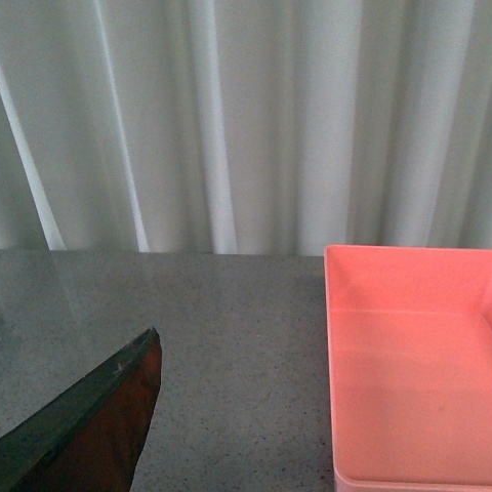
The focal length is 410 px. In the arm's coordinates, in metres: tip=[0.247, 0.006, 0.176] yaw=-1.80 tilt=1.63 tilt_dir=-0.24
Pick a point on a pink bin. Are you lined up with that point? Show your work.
Pink bin: at (423, 420)
Where the gripper would land if it went straight down: below the image
Gap right in the image ~ 0.129 m
Gap up in the image ~ 0.223 m
Image right, in the arm's axes = (cos(yaw), sin(yaw)) = (cos(-1.80), sin(-1.80)) = (-0.227, -0.974)
Image up, in the arm's axes = (-sin(yaw), cos(yaw)) = (0.974, -0.227)
Move = gap right * image right + gap up * image up = 0.129 * (-0.227, -0.974) + 0.223 * (0.974, -0.227) = (0.188, -0.176) m
Target = tip + move = (0.247, 0.006) + (0.188, -0.176) = (0.435, -0.170) m
Distance to move = sqrt(0.188**2 + (-0.176)**2) = 0.258 m
Lined up (within 0.02 m)? 0.258 >= 0.02, so no
